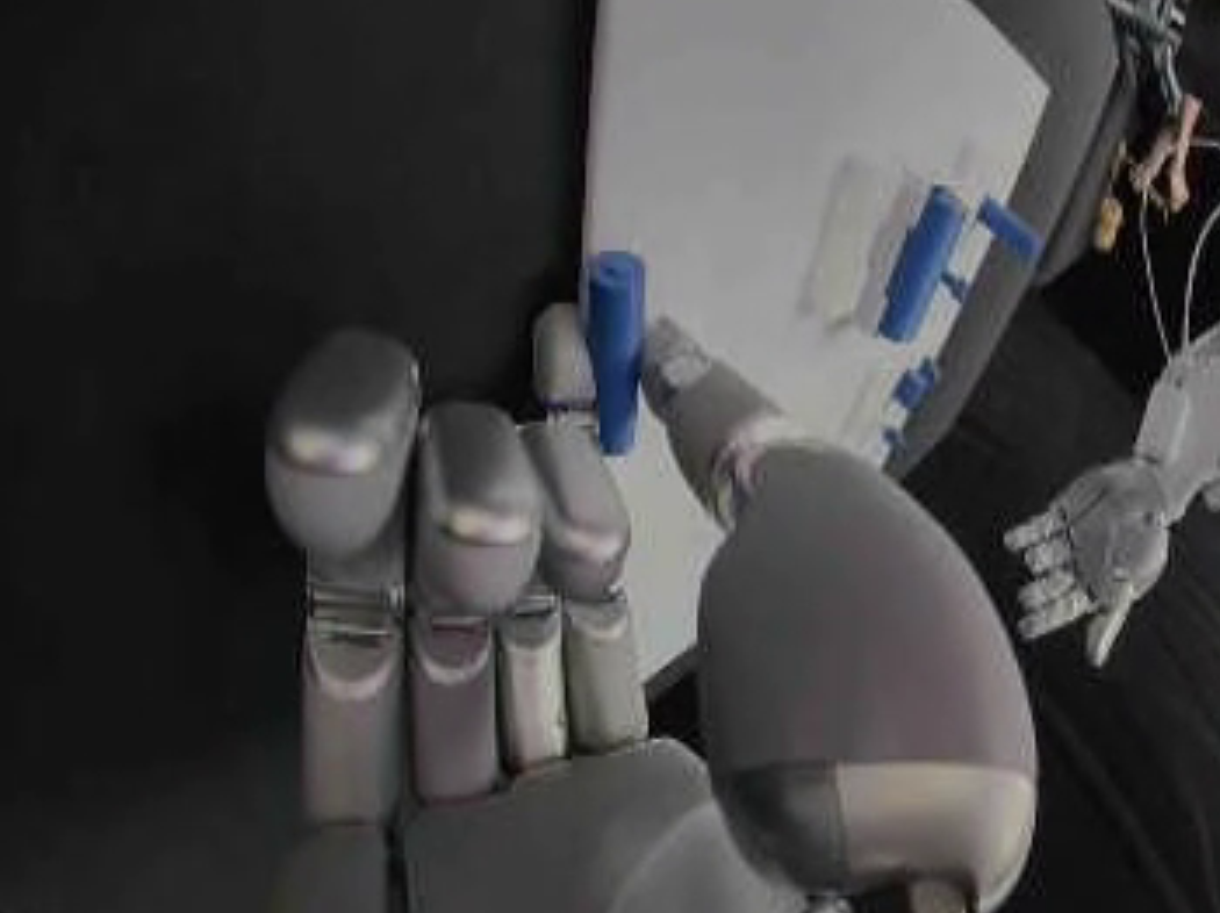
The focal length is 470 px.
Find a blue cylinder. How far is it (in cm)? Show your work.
Location: (925, 252)
Edges: (889, 339), (949, 194)
Span in pixels = sqrt((949 - 889)**2 + (339 - 194)**2) = 157 px
True span ~ 6.4 cm
Distance from the camera = focal length * true span / span in pixels = 470 * 6.4 / 157 = 19.2 cm
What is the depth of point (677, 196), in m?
0.13
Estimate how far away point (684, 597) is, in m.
0.31
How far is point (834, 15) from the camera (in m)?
0.12
